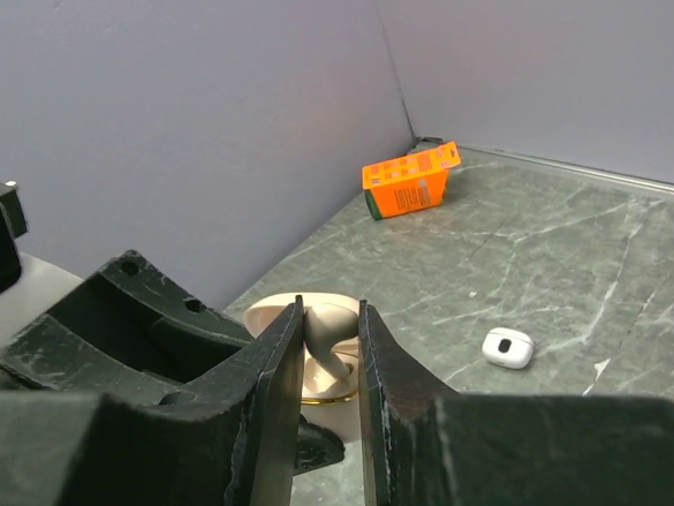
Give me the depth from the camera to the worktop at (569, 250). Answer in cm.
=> I'd estimate 60.3 centimetres.
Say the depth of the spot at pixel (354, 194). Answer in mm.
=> 913 millimetres.
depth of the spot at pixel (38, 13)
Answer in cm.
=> I'd estimate 50.7 centimetres.
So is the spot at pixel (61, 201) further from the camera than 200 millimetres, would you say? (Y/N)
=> Y
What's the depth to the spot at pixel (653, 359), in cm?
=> It's about 46.3 centimetres away.
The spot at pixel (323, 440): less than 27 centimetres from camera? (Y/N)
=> Y
